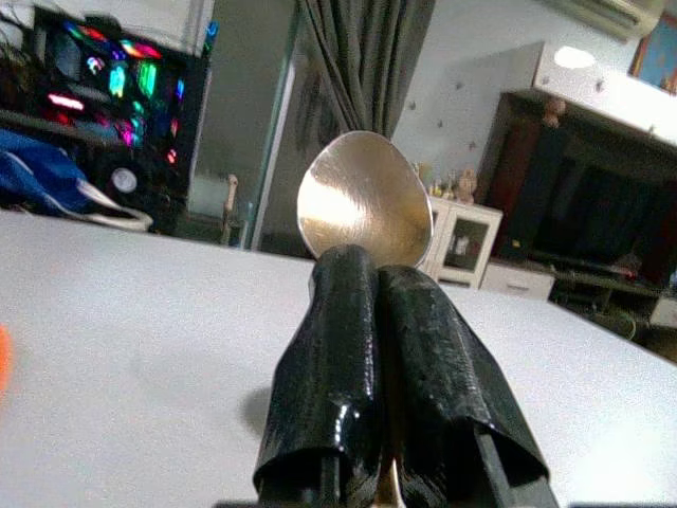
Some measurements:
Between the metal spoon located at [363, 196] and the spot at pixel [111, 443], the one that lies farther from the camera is the spot at pixel [111, 443].
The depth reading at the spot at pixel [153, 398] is 13 in.
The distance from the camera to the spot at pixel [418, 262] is 5 in.
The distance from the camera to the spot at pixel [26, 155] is 32 in.
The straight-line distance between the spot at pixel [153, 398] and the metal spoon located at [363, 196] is 11 in.
